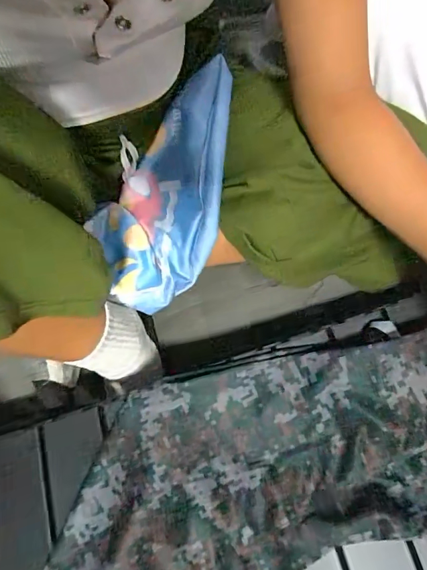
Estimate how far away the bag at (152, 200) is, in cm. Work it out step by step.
Endpoints: (221, 53), (121, 304)
Actual span ~ 29.9 cm
Span in the image = sqrt((221 - 121)**2 + (304 - 53)**2) = 270 px
Focal length ~ 400 px
Depth = focal length * actual span / span in the image = 400 * 29.9 / 270 = 44.3 cm
